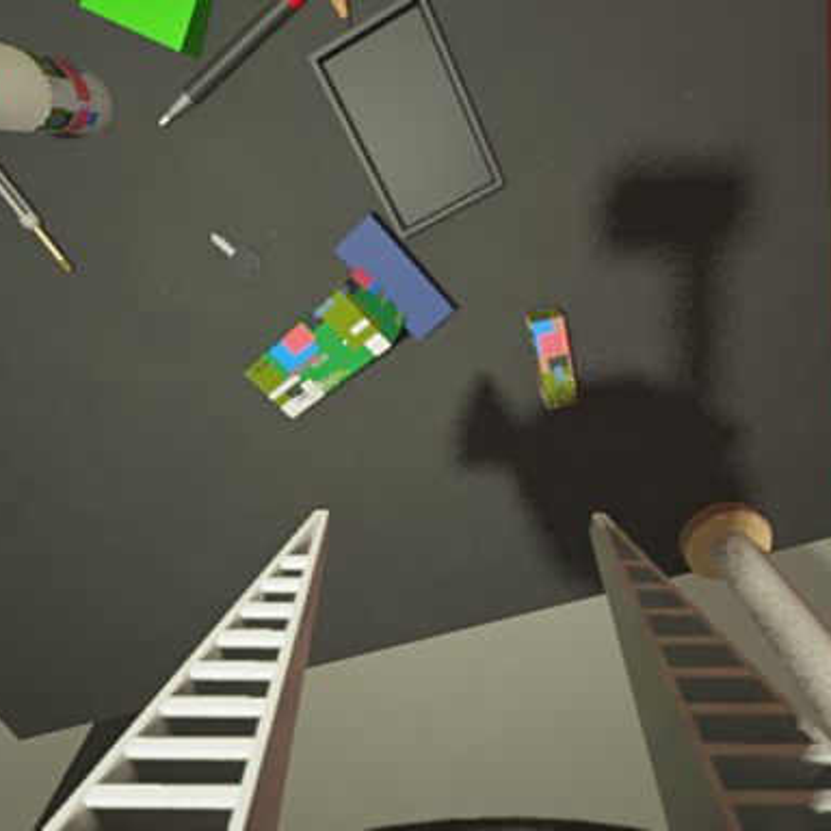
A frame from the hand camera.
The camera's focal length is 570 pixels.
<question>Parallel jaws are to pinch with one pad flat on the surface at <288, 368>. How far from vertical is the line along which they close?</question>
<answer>approximately 20 deg</answer>
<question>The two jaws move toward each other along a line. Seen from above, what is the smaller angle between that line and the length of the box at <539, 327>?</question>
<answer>approximately 74 deg</answer>
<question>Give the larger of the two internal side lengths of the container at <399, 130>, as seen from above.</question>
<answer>approximately 0.131 m</answer>
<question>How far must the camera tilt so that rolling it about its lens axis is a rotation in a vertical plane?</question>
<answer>approximately 66 deg</answer>
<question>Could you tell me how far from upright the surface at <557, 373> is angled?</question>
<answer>approximately 90 deg</answer>
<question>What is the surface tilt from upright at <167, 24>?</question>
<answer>approximately 73 deg</answer>
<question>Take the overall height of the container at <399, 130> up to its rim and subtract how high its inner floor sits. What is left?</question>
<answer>approximately 0.026 m</answer>
